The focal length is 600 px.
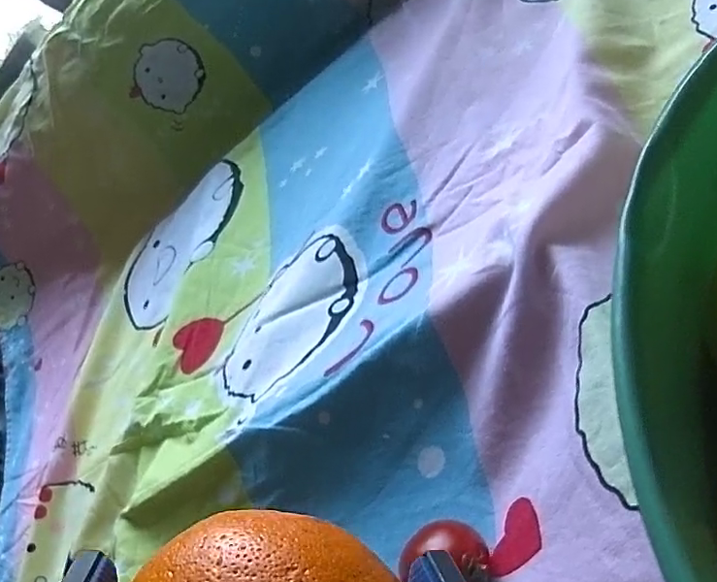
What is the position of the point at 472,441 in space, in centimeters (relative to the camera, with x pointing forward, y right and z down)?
(21.4, 4.3, 5.4)

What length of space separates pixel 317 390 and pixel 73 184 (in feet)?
1.513

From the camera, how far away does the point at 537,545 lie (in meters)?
0.171

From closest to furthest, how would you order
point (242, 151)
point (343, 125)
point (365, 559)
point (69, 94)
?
point (365, 559) < point (343, 125) < point (242, 151) < point (69, 94)

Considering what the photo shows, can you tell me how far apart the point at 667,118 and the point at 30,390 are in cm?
63.4

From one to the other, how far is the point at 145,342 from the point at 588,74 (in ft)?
1.235

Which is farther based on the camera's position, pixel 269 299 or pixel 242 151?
pixel 242 151

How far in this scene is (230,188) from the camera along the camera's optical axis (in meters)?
0.466

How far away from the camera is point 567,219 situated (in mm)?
208

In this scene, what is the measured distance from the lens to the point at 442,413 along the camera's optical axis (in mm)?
227

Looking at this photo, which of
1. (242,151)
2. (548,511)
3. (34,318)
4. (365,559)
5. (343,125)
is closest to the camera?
(365,559)

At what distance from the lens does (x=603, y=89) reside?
23.5cm

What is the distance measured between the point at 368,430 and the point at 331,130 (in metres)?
0.243

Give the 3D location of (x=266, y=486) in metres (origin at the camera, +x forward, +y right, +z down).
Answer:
(0.264, -0.042, 0.090)

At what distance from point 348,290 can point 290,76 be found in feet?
0.954

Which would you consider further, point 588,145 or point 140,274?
point 140,274

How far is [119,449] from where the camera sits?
1.205 ft

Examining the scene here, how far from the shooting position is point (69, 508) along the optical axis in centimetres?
42.0

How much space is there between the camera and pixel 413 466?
0.230 metres

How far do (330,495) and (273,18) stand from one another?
0.415m

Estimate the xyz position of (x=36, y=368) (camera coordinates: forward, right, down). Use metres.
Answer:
(0.585, -0.351, 0.075)

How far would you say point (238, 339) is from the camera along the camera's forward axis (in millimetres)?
349

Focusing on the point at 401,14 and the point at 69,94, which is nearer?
the point at 401,14
